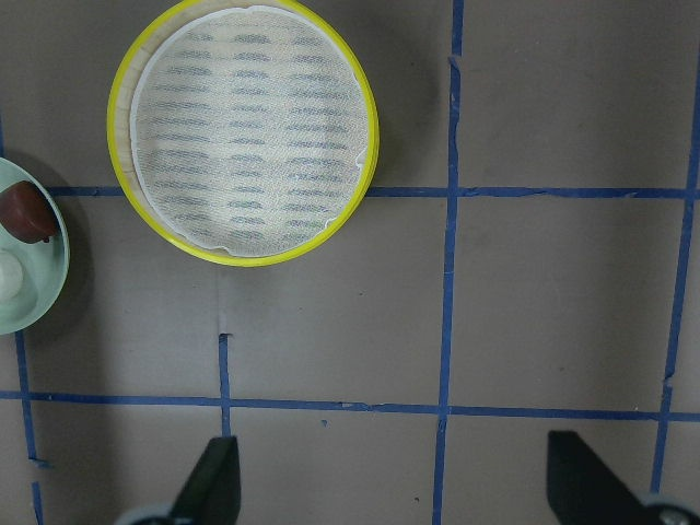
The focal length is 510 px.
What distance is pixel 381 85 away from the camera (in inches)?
20.15

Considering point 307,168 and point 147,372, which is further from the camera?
point 147,372

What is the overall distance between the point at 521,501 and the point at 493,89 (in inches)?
17.74

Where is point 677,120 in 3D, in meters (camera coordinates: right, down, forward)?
(0.320, -0.139, 0.497)

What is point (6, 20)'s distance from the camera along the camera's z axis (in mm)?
527

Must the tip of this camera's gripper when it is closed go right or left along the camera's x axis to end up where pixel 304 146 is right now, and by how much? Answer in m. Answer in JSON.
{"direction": "left", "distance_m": 0.053}

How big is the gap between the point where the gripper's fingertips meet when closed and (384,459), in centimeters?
45.0

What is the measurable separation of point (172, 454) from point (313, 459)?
0.547 feet

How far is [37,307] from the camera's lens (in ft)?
1.831

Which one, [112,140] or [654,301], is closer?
[112,140]

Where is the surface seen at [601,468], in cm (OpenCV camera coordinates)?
(6.0, 5.0, 12.2)

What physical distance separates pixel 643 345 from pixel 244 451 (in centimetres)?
45.4

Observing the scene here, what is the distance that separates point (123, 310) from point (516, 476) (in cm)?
47.9

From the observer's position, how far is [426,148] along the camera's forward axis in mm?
519

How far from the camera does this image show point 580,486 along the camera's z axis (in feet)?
0.408

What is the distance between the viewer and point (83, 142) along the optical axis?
0.542m

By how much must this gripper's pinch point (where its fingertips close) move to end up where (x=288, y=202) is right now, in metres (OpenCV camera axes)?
(-0.068, -0.110, 0.287)

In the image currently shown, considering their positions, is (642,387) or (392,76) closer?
(392,76)

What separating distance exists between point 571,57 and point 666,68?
9.2 cm

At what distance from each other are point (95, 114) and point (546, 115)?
1.525 feet

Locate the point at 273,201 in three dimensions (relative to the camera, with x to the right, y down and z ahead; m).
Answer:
(-0.069, -0.053, 0.448)

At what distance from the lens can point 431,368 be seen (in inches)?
21.88

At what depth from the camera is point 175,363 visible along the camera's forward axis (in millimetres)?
576

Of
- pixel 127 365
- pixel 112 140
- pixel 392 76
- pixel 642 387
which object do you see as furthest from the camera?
pixel 127 365

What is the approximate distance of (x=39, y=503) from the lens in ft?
2.033

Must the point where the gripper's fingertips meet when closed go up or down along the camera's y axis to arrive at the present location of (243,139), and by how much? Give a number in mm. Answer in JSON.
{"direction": "up", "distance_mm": 165}

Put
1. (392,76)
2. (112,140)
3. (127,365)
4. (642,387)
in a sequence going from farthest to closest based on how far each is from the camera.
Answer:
(127,365), (642,387), (392,76), (112,140)
